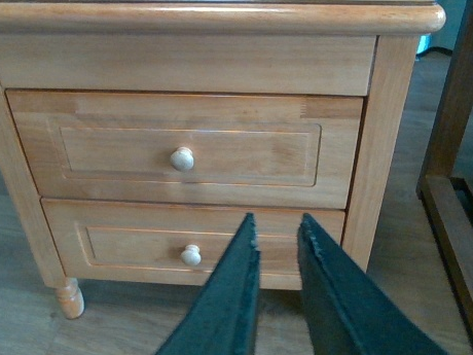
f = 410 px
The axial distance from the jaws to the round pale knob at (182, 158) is 0.281 meters.
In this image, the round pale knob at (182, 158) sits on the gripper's left.
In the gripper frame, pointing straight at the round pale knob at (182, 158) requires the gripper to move down.
